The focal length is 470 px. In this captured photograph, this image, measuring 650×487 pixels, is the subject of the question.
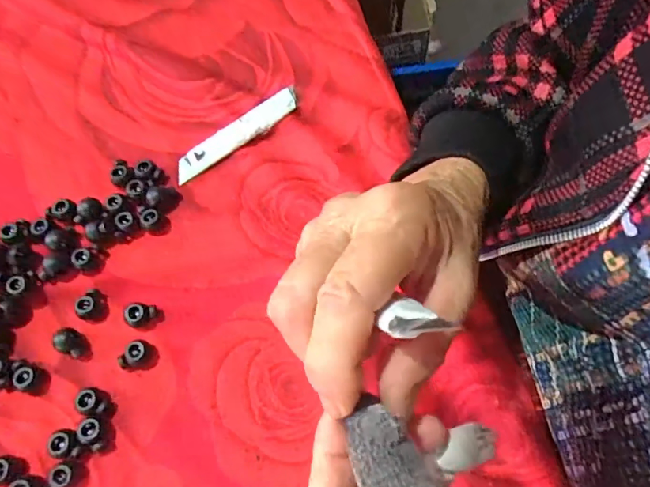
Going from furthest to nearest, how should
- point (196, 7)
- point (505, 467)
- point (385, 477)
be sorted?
point (196, 7) → point (505, 467) → point (385, 477)

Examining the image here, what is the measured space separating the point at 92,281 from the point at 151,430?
103 millimetres

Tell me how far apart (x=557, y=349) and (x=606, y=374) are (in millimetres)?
31

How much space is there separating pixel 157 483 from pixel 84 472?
42 mm

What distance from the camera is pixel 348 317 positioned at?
0.15 metres

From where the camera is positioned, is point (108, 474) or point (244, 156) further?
point (244, 156)

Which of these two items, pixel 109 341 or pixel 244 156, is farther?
pixel 244 156

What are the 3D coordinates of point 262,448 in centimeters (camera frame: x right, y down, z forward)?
(-3.5, 11.6, 26.9)

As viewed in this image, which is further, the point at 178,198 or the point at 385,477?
the point at 178,198

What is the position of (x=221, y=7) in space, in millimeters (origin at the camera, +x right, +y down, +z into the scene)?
(-86, -196, 395)

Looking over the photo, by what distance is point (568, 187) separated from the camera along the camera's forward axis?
214 mm

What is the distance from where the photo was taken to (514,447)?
258 mm

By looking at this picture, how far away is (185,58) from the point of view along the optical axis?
1.206 ft

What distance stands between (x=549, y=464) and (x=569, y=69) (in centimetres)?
21.7

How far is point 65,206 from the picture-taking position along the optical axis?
1.029ft

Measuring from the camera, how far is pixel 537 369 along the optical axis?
0.27 m

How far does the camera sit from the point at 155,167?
328mm

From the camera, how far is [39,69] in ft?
1.23

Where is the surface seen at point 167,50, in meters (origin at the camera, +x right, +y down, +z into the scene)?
(-0.123, -0.150, 0.369)

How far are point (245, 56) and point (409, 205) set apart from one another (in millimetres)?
269

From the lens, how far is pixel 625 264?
174mm

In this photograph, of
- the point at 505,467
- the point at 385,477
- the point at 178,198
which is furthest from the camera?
the point at 178,198
